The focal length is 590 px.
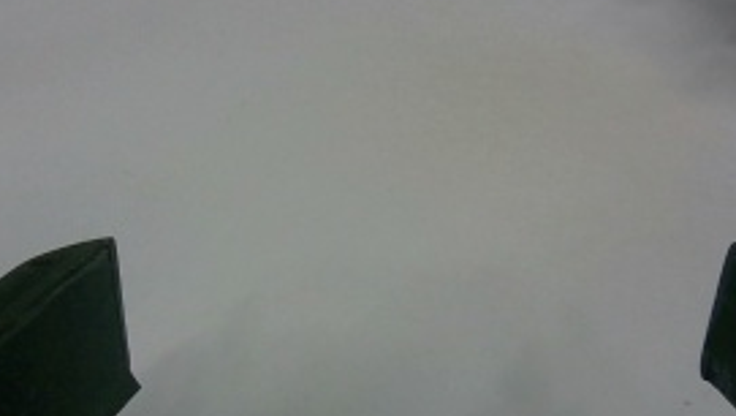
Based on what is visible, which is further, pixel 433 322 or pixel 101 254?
pixel 433 322

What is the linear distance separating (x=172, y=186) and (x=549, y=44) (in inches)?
8.26

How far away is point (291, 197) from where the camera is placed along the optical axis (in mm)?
217

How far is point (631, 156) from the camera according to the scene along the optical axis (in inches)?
9.89

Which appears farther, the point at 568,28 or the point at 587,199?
the point at 568,28

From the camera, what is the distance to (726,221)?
226 mm

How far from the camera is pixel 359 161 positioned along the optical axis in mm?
235

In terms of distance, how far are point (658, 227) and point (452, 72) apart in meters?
0.121

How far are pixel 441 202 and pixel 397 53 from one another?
108 mm

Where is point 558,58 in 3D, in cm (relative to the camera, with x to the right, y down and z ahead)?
(9.7, -7.6, 30.6)

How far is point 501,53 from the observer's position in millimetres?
306

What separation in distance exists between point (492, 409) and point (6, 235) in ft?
0.542

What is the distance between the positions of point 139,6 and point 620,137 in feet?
0.814

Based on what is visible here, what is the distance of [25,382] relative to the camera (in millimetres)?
65

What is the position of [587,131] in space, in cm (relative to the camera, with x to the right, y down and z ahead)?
(9.6, -3.3, 26.2)

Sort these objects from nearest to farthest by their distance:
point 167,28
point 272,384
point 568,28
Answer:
point 272,384, point 167,28, point 568,28

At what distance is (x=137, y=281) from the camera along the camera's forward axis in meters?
0.184

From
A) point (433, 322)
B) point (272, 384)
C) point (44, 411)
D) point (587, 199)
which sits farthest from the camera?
point (587, 199)

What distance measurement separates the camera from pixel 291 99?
0.262 meters

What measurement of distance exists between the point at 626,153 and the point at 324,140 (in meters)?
0.127

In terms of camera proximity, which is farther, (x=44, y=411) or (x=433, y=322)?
(x=433, y=322)

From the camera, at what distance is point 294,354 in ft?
0.555

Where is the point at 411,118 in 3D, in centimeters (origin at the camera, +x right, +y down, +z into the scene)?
(1.9, -3.9, 25.9)
